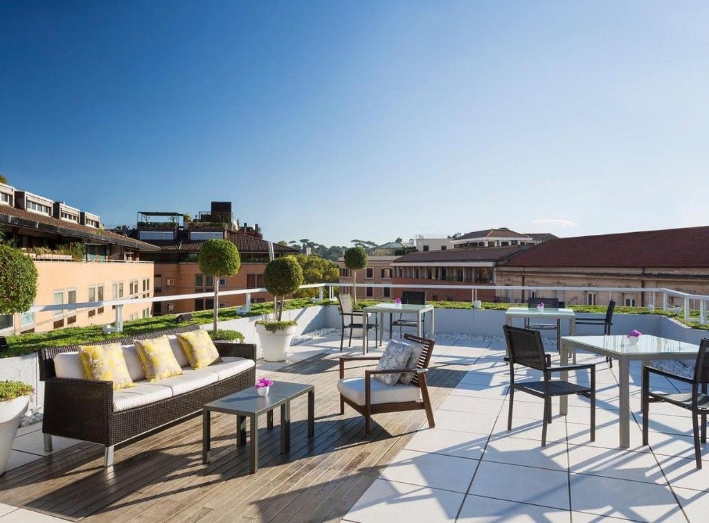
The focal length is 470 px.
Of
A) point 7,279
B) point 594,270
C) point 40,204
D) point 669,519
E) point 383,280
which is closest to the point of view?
point 669,519

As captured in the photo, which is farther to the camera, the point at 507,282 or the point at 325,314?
the point at 507,282

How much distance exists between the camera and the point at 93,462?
3254mm

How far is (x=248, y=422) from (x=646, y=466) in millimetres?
3100

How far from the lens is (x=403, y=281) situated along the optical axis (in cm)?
4569

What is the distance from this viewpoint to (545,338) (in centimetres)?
875

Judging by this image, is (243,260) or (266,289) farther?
(243,260)

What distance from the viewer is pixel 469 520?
2.50m

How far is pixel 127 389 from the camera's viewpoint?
12.1 feet

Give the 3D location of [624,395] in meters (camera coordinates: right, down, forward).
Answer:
(2.00, 0.99, 3.46)

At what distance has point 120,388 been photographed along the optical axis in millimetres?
3682

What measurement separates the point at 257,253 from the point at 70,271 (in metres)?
20.4

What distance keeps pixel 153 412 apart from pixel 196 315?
4113 mm

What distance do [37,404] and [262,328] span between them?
9.97ft

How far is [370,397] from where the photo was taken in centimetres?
381

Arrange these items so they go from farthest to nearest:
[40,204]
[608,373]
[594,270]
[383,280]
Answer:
[383,280] > [594,270] > [40,204] > [608,373]

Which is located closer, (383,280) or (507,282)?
(507,282)

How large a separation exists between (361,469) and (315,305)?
6.62 metres

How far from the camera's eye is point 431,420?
3.93 meters

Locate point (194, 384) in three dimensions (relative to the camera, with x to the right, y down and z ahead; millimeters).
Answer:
(-1354, 1040, 3967)

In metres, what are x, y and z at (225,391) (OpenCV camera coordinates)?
(-1.20, 1.21, 4.33)

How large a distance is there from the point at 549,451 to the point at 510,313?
11.4 ft

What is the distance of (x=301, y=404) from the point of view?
15.4ft
